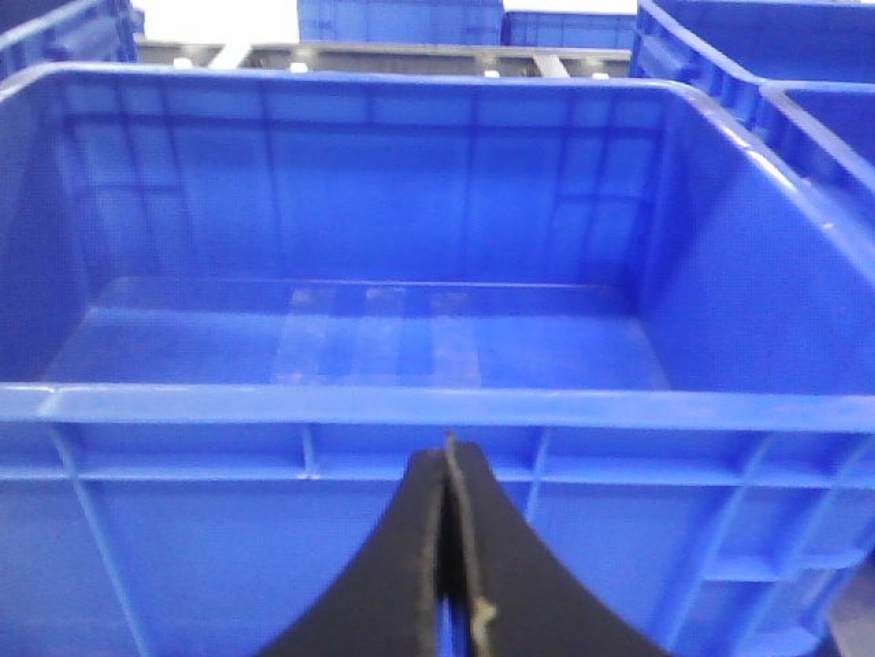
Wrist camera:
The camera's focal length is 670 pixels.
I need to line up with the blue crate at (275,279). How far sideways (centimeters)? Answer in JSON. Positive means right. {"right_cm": -12.0}
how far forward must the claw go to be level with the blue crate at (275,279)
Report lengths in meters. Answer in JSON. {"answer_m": 0.378}
